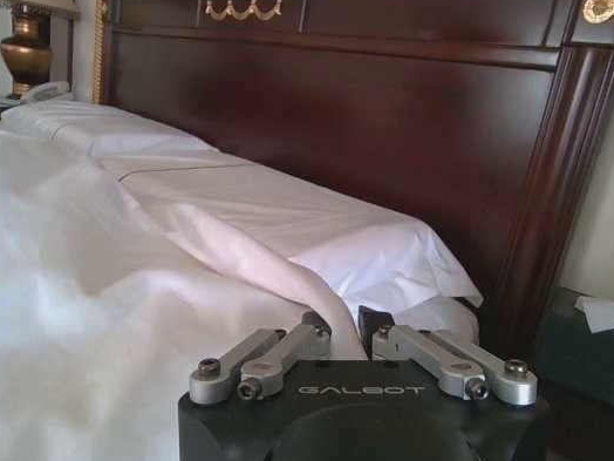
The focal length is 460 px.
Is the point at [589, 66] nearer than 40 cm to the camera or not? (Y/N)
N.

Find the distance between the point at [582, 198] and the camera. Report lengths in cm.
69.2 cm.

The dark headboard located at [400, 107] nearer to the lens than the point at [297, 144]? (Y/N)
Y.

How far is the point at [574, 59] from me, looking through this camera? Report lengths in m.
0.660 m.

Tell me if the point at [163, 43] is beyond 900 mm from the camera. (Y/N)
Y.

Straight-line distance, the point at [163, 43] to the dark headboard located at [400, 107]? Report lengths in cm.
103.9 cm.

